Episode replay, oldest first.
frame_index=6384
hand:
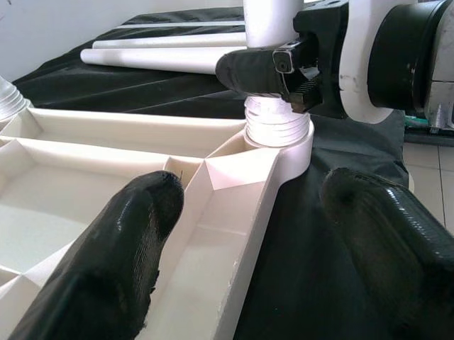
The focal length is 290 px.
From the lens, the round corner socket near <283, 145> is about 227 millimeters away.
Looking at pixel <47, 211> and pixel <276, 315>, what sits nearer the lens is pixel <276, 315>.
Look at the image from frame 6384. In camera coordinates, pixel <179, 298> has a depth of 178 millimeters.
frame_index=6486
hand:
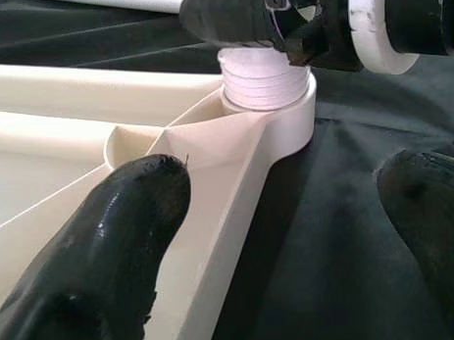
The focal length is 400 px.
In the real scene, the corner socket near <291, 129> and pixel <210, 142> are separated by 48 millimeters, point to point.
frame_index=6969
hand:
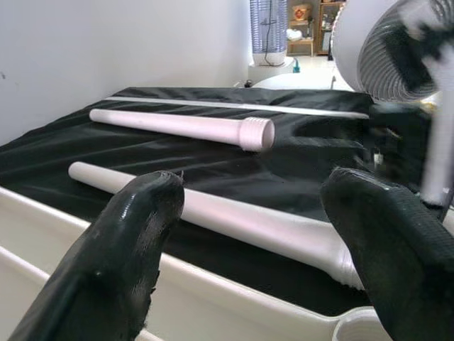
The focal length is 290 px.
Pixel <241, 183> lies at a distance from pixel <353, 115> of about 291 millimeters.
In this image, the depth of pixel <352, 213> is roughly 82 millimeters.
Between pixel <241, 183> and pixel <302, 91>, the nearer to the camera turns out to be pixel <241, 183>.
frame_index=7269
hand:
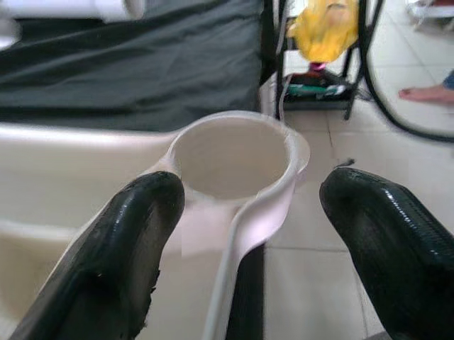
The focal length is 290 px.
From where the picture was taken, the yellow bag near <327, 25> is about 878 millimeters away.
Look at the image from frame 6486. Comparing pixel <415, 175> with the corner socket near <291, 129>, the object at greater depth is the corner socket near <291, 129>.
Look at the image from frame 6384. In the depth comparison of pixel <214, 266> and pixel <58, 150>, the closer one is pixel <214, 266>.
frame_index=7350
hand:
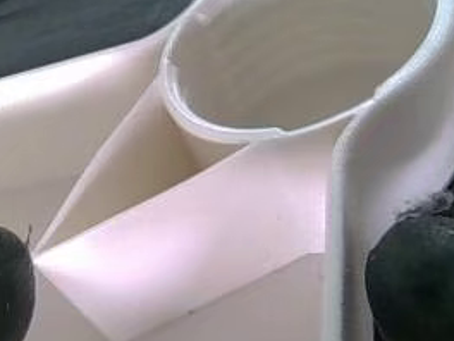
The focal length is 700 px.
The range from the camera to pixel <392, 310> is 92 millimeters.
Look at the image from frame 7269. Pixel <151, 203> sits 77 millimeters from the camera.
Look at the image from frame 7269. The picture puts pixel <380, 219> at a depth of 71 millimeters.
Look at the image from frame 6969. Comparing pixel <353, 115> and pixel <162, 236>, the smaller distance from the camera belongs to pixel <162, 236>.
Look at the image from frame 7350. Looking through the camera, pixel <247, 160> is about 126 millimeters away.
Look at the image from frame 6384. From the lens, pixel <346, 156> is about 269 millimeters away.
